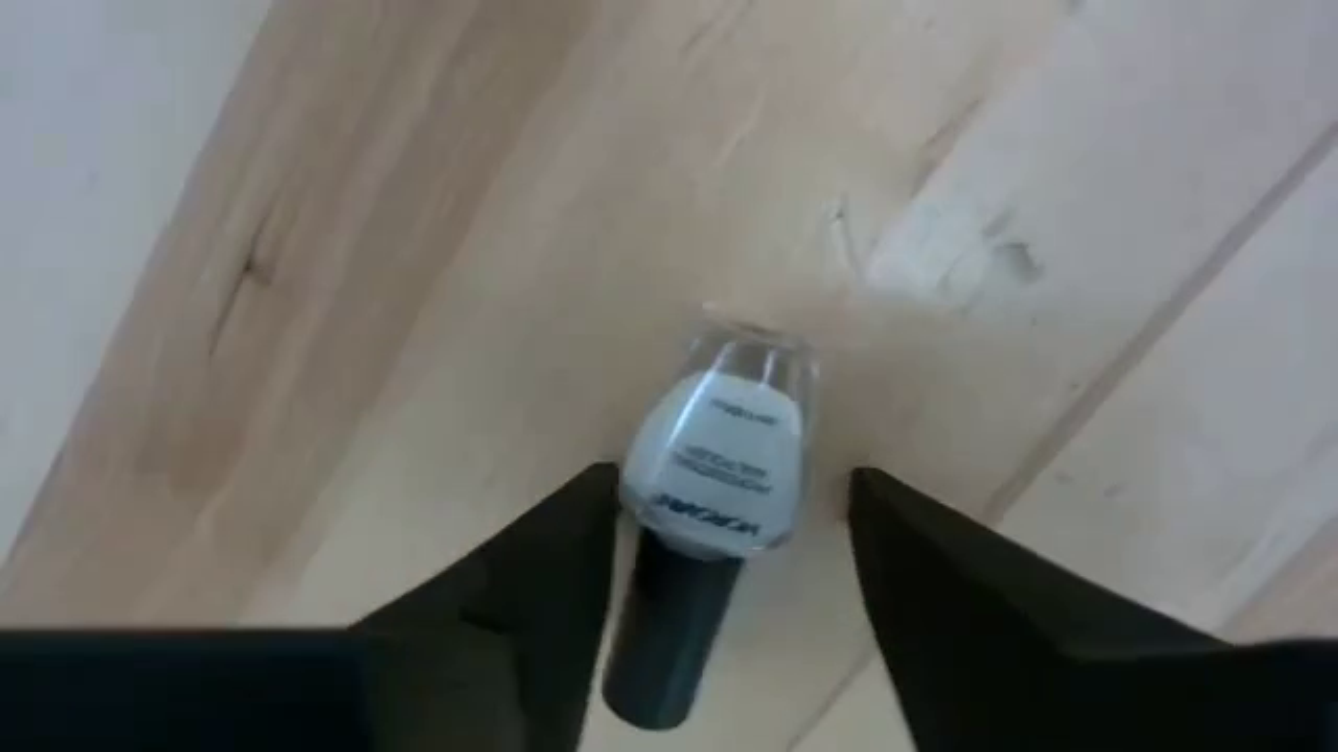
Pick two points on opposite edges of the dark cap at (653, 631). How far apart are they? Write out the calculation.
Actual size ≈ 1.4 cm
Opposite edges: (622, 622), (710, 650)
Size in the image = √((710 - 622)² + (650 - 622)²) = 92 px
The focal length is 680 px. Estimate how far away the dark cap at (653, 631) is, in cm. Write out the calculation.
Distance from the camera = focal length × actual size / size in the image = 680 × 1.4 / 92 = 10.3 cm
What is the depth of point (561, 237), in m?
0.10
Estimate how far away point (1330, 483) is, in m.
0.11
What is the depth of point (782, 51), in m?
0.09
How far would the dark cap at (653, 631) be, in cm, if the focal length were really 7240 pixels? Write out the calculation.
Distance from the camera = focal length × actual size / size in the image = 7240 × 1.4 / 92 = 110.2 cm
